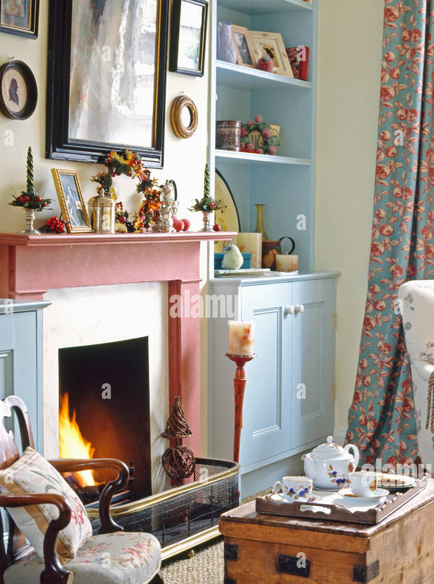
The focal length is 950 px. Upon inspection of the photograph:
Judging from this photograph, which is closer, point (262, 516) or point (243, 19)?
point (262, 516)

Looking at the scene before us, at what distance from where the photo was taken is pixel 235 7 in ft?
15.9

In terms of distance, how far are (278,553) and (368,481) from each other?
14.4 inches

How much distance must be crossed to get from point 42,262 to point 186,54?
4.13 ft

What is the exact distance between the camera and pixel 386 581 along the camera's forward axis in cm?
276

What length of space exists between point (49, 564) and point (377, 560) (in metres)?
0.97

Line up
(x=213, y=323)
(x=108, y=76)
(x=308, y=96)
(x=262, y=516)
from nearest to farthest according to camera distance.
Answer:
(x=262, y=516)
(x=108, y=76)
(x=213, y=323)
(x=308, y=96)

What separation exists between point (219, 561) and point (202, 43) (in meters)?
2.10

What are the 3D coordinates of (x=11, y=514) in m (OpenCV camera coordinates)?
(-0.53, 0.57, 2.40)

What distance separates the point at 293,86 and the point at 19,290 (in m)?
2.36

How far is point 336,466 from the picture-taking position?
2.90 meters

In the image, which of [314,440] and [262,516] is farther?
[314,440]

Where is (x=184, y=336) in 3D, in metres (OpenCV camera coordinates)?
(-0.14, 0.19, 3.90)

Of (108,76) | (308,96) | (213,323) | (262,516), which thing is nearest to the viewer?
(262,516)

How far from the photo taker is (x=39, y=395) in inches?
113

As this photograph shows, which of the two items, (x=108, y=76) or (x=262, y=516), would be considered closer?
(x=262, y=516)

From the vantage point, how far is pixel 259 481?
4.39 metres

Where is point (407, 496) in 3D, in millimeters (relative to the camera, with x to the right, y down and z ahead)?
(596, 641, 2944)

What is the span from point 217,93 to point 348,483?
2.45m

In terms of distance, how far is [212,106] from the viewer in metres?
4.12

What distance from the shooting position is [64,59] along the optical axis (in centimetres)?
323

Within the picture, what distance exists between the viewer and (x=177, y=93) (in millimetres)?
3893

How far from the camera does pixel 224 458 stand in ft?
13.6
